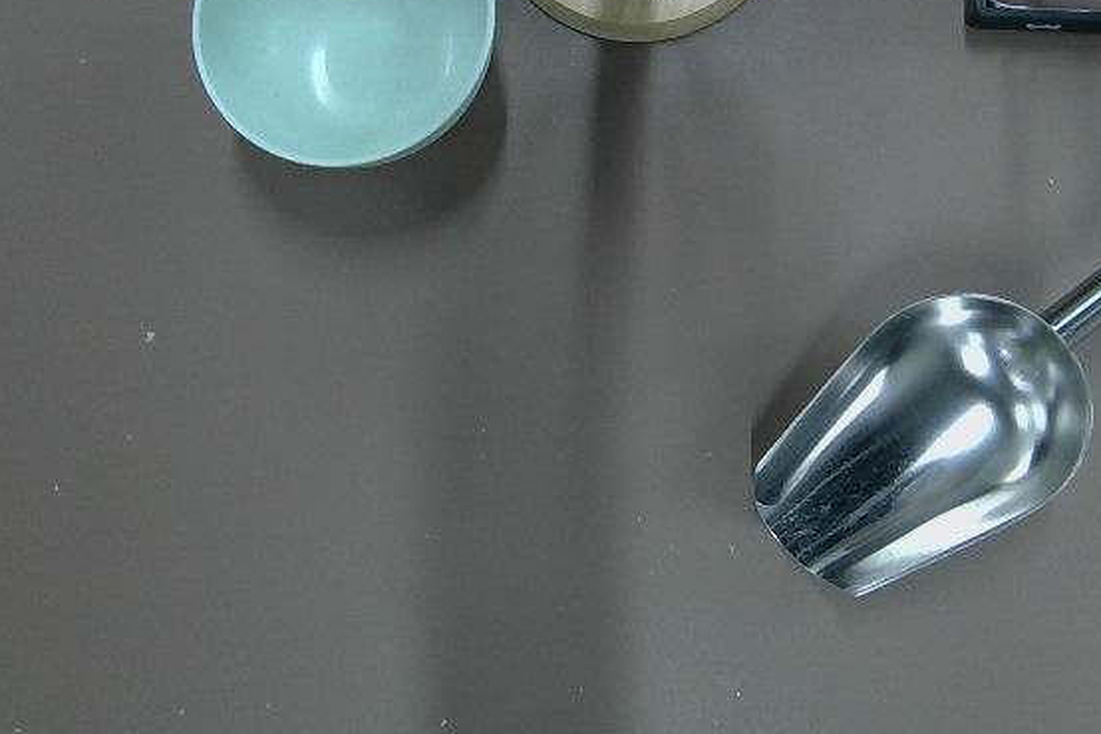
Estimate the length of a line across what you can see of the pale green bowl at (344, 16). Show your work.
True size ≈ 13.3 cm
Opposite edges: (193, 19), (493, 19)
Size in pixels = 493 − 193 = 300 px
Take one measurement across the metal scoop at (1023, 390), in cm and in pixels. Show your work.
True size ≈ 8.3 cm
Opposite edges: (976, 296), (1068, 481)
Size in pixels = √((1068 − 976)² + (481 − 296)²) = 207 px
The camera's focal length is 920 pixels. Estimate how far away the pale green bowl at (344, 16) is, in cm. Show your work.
Depth = focal length × true size ÷ size in pixels = 920 × 13.3 ÷ 300 = 40.8 cm
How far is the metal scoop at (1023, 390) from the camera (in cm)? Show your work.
Depth = focal length × true size ÷ size in pixels = 920 × 8.3 ÷ 207 = 36.9 cm
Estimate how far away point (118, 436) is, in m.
0.44
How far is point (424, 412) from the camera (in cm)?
43.5
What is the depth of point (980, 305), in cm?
38.5
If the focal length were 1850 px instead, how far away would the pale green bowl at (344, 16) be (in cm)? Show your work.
Depth = focal length × true size ÷ size in pixels = 1850 × 13.3 ÷ 300 = 82.0 cm
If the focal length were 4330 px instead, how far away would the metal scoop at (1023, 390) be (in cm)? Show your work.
Depth = focal length × true size ÷ size in pixels = 4330 × 8.3 ÷ 207 = 173.6 cm
